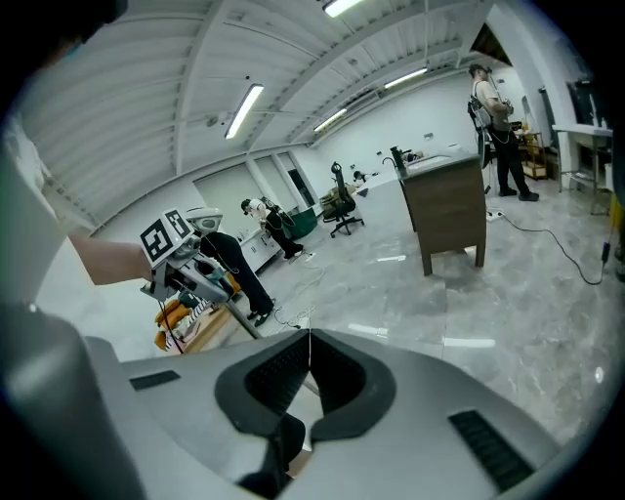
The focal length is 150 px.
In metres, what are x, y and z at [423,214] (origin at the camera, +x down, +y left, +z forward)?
(-0.258, -0.682, 0.784)

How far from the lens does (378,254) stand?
1466 mm

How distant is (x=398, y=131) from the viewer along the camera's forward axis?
10.381ft

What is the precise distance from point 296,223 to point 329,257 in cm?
186.3

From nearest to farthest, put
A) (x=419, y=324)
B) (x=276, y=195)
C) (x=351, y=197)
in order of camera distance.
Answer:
(x=419, y=324)
(x=351, y=197)
(x=276, y=195)

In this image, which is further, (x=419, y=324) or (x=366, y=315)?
(x=366, y=315)

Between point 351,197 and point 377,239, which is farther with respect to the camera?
point 351,197

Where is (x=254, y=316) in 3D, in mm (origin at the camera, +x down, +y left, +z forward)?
(717, 696, 1598)

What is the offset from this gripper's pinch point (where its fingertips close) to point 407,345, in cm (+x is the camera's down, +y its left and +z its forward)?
(41.8, -50.1, 52.8)

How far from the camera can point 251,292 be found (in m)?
1.44

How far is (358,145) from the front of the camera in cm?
394.9

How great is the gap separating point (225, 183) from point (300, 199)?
206.4cm

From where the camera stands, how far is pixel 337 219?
242.9cm

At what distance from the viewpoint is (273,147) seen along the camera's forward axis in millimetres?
3577

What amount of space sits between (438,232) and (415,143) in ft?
14.32

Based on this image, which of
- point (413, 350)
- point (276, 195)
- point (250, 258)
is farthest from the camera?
point (276, 195)

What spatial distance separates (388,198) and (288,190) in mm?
3023

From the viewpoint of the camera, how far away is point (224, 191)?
9.214 feet

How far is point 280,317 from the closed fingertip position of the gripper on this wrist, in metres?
1.44

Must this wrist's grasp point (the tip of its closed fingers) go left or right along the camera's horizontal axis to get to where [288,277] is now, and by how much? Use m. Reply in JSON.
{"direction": "left", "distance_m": 0.355}

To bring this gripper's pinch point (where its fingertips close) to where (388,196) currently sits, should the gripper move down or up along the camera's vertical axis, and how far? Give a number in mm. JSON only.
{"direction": "up", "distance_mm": 869}

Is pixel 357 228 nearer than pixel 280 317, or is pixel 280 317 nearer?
pixel 280 317

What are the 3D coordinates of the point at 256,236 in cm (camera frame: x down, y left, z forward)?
(-38.0, 115.3, 285.0)

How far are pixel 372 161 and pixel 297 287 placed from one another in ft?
14.94

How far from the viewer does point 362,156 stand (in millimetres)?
4100

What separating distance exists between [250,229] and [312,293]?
241.0cm

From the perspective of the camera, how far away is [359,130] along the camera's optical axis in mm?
3659
